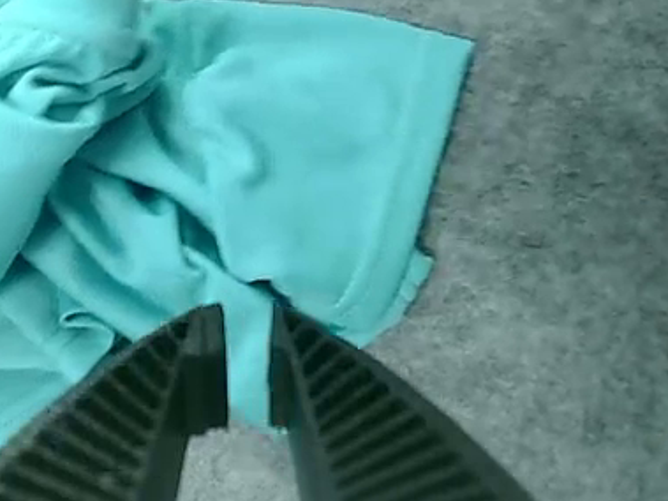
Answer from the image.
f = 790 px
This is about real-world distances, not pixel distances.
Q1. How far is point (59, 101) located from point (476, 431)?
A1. 17.5 centimeters.

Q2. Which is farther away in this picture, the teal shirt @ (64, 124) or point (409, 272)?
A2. Point (409, 272).

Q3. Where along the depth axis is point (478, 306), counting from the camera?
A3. 28.0 centimeters.

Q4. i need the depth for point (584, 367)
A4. 28.1 centimeters.

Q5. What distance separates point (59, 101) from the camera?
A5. 21.5 centimeters.

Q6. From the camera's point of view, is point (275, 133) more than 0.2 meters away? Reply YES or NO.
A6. YES.

